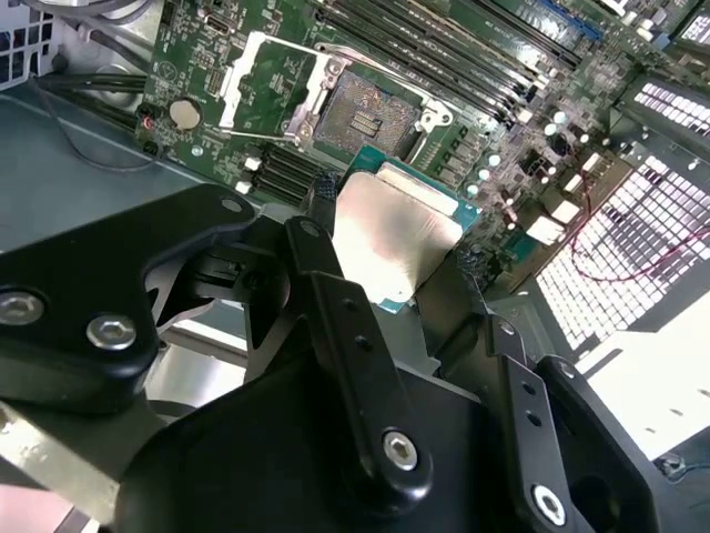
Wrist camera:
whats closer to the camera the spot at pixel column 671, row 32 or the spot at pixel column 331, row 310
spot at pixel column 331, row 310
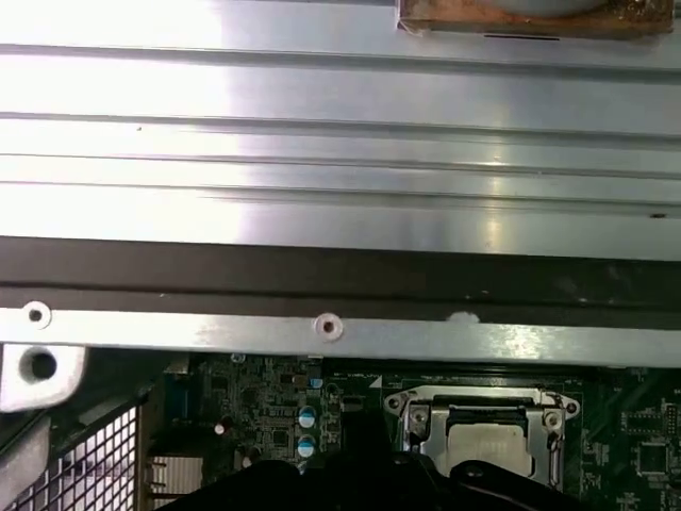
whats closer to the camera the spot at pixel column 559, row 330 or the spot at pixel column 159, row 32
spot at pixel column 559, row 330
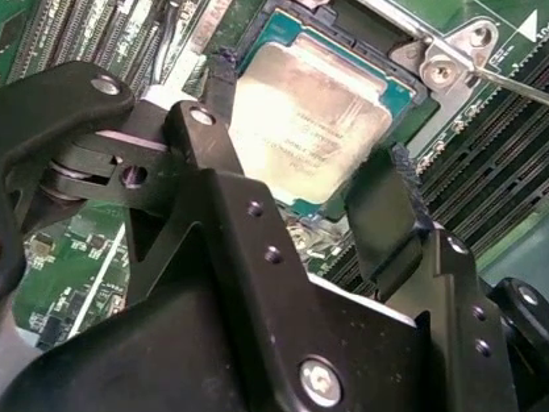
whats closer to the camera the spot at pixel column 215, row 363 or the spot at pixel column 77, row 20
spot at pixel column 215, row 363
